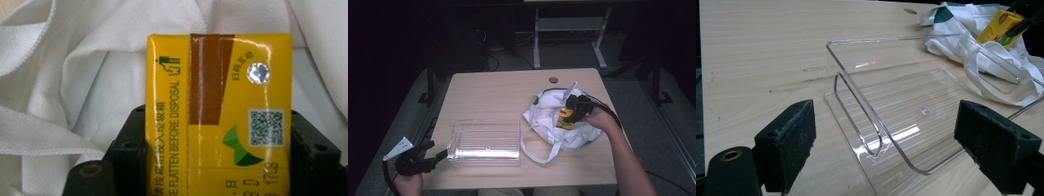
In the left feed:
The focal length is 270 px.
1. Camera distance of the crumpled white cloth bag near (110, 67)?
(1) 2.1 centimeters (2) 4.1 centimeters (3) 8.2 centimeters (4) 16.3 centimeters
4
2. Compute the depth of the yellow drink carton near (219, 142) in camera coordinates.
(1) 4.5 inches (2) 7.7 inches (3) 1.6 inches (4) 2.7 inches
4
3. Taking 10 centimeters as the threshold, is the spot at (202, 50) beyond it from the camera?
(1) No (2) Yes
1
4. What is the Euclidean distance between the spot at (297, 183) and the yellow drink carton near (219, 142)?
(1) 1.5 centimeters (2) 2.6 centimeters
2
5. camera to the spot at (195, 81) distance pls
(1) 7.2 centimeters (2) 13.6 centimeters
1
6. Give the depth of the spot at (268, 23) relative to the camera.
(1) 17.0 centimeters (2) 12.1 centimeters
1
